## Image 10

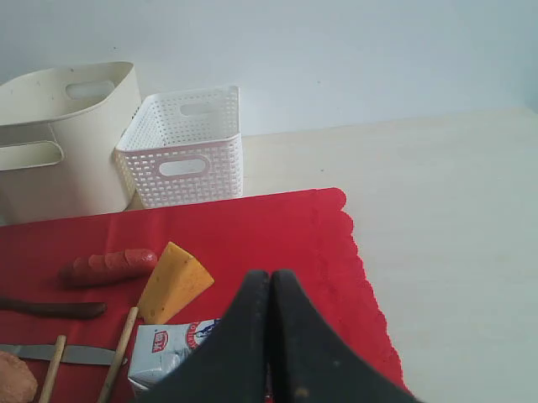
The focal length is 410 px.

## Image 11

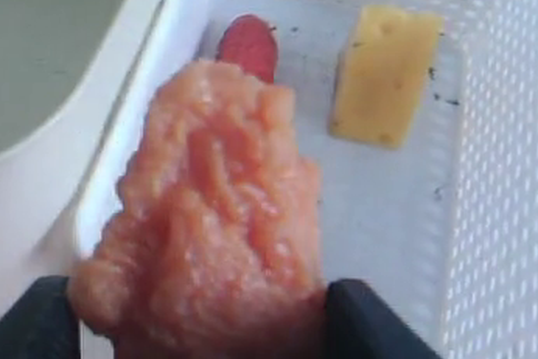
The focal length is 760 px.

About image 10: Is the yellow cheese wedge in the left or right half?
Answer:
Left.
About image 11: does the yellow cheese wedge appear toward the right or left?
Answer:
Right.
